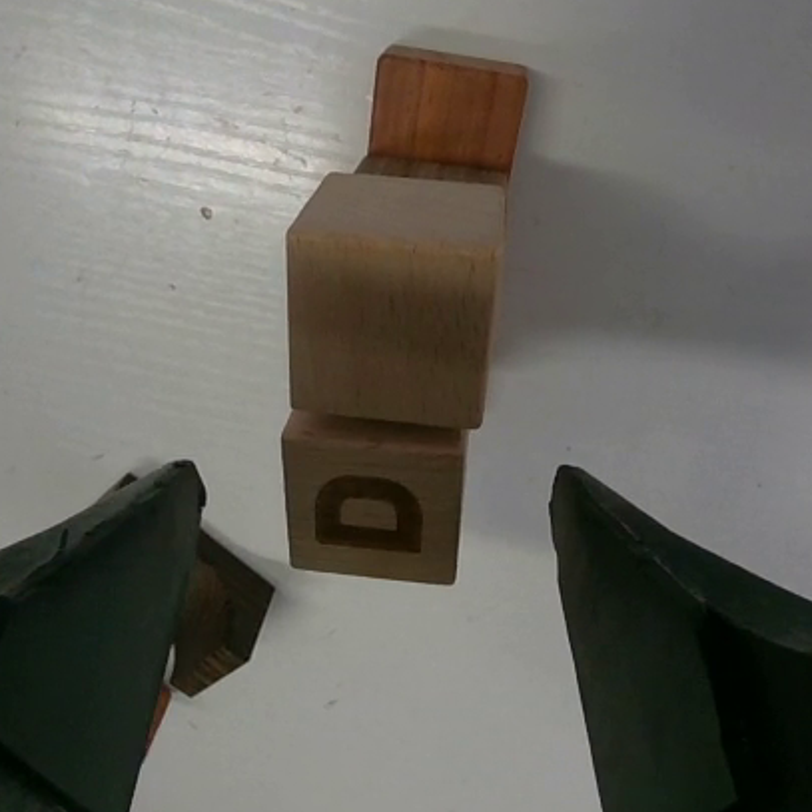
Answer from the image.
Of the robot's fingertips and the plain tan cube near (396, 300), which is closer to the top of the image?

The plain tan cube near (396, 300) is nearer the top of the image than the robot's fingertips.

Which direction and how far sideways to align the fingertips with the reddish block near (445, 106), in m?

About 0.014 m right, I think.

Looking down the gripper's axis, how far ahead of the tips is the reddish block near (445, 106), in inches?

2.4 in ahead.

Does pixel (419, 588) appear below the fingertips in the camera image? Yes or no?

Yes.

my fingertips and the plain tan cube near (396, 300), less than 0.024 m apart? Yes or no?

no

